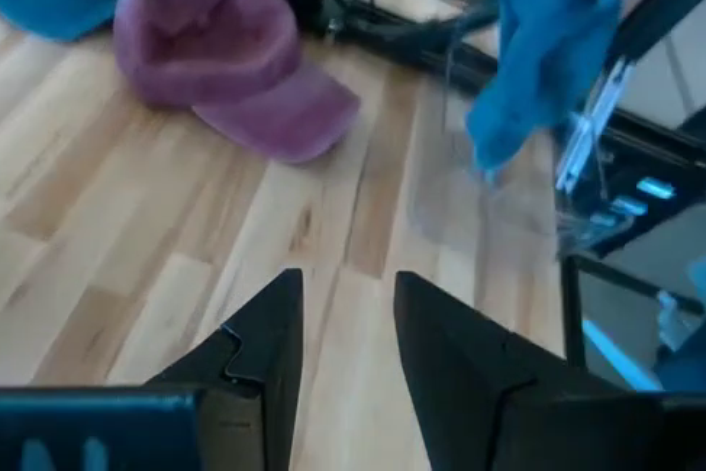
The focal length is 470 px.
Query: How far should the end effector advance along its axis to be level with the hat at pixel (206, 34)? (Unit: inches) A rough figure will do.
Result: approx. 16 in
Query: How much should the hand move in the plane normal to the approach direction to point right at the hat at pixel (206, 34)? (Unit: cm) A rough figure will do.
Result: left: 12 cm / up: 7 cm
